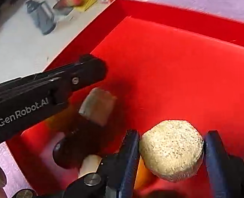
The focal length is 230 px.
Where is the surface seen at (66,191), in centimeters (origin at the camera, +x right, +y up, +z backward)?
(-2.1, -3.3, -7.8)

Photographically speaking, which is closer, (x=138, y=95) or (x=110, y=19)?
(x=138, y=95)

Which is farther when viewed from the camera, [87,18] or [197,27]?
[87,18]

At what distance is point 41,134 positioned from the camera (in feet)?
0.849

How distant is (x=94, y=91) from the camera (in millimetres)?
219

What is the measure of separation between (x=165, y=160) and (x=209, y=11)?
22.0cm

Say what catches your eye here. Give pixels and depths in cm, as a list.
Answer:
- beige block (98, 106): 21.2 cm

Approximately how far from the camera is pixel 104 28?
301 mm

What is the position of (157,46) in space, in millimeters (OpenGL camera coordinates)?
(40, 60, -256)

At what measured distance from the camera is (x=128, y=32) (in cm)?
29.3

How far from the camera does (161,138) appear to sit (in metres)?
0.114

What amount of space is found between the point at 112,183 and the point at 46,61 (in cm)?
187.5

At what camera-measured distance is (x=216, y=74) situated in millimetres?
202

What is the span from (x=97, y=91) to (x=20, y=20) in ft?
9.815

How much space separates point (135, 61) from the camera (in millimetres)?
258

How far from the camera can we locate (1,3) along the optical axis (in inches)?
128.74

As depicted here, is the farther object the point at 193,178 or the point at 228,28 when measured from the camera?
the point at 228,28

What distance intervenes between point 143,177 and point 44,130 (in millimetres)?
144
